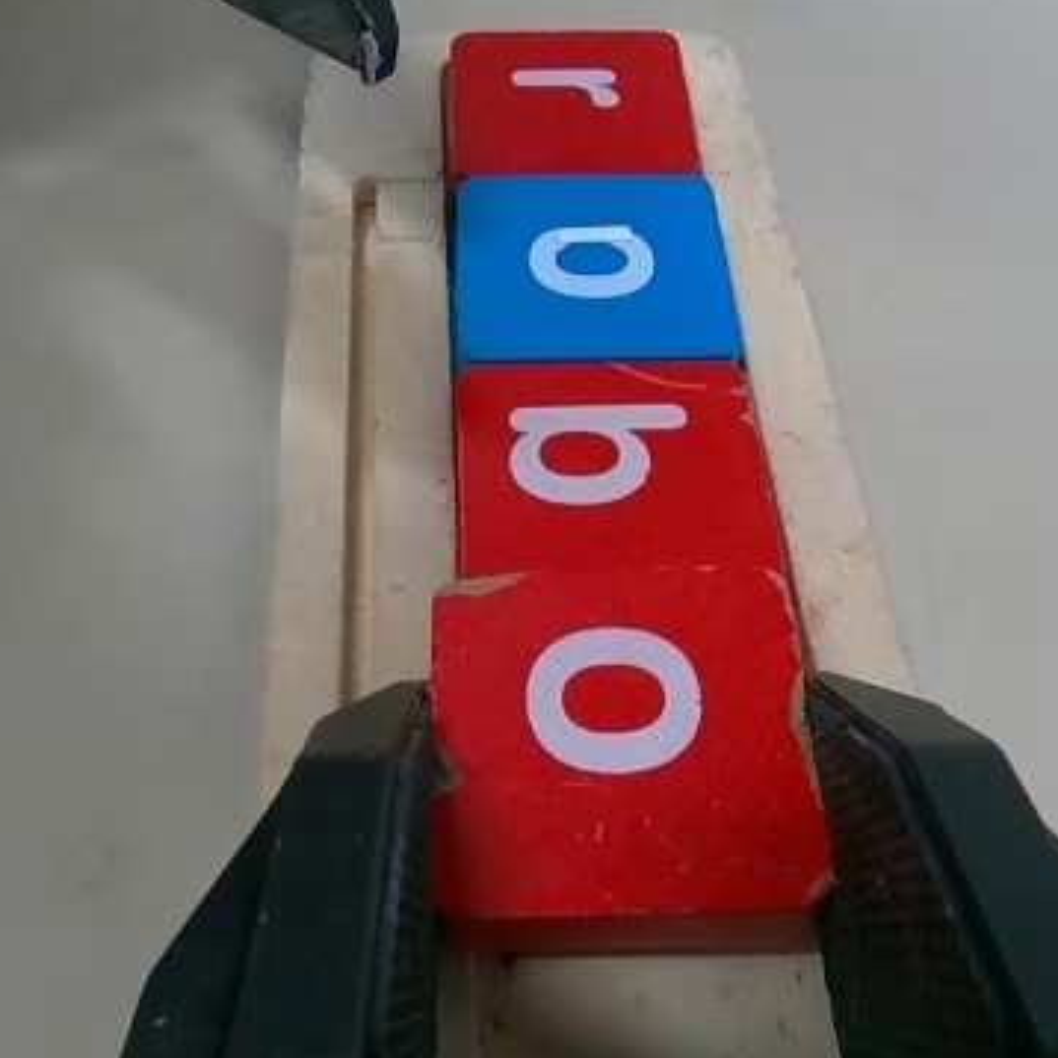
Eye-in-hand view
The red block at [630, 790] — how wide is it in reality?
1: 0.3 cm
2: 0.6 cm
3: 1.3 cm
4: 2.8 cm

4

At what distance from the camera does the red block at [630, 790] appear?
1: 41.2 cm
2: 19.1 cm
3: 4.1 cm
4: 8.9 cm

4

